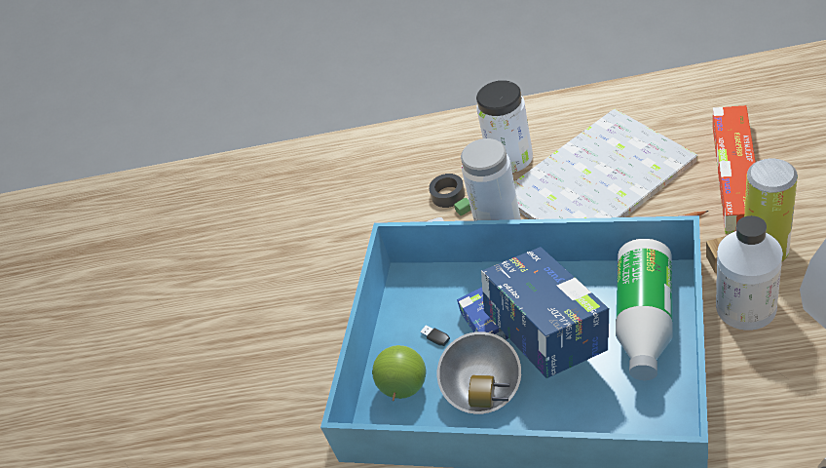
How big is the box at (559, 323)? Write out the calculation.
Physical size: about 14.7 cm
Endpoints: (502, 262), (590, 357)
Apparent size = sqrt((590 - 502)^2 + (357 - 262)^2) = 129 px
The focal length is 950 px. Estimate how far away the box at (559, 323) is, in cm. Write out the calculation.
Distance = focal length * physical size / apparent size = 950 * 14.7 / 129 = 108.3 cm
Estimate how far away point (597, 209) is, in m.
1.240
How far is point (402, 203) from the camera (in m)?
1.341
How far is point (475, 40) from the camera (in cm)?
287.8
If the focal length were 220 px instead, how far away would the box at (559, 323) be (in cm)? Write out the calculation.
Distance = focal length * physical size / apparent size = 220 * 14.7 / 129 = 25.1 cm
